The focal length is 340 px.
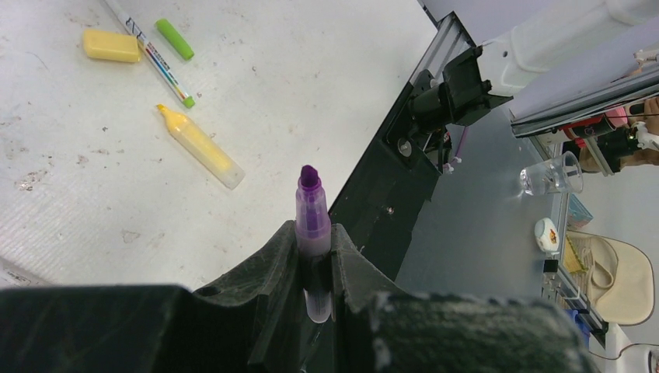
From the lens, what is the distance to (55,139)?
26.6 centimetres

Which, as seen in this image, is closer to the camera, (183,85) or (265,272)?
(265,272)

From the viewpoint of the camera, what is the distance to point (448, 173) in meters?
0.579

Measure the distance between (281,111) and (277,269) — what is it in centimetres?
33.5

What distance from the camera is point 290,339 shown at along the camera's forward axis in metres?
0.097

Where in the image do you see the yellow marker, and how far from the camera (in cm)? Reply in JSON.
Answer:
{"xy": [200, 148], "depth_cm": 32.4}

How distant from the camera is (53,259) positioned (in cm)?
25.1

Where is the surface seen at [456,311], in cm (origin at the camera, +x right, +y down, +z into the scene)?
(1.3, 1.2, 3.3)

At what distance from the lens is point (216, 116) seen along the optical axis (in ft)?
1.153

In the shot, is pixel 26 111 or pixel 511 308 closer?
pixel 511 308

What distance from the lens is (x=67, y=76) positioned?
280 mm

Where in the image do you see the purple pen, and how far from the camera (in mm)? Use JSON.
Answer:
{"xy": [312, 221], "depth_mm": 98}

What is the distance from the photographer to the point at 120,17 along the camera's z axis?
12.26 inches

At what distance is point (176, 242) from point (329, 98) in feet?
0.876

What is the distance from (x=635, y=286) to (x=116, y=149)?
5.441 feet

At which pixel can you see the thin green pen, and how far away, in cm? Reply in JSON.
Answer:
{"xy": [151, 54], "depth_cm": 31.8}

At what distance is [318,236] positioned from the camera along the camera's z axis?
0.103m

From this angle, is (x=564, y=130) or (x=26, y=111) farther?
(x=564, y=130)

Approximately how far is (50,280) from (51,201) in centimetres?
5.9

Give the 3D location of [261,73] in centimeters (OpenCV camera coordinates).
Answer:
(-7.8, -13.8, 39.6)

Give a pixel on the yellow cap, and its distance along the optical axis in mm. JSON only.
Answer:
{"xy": [112, 45], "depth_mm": 291}

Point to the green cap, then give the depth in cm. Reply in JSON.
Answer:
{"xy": [175, 39], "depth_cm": 33.3}
